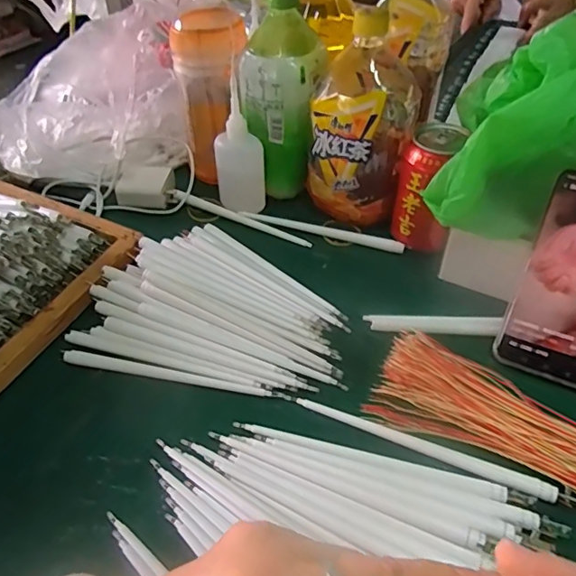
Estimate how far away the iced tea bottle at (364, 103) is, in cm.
52.5
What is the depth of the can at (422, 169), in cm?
50.9
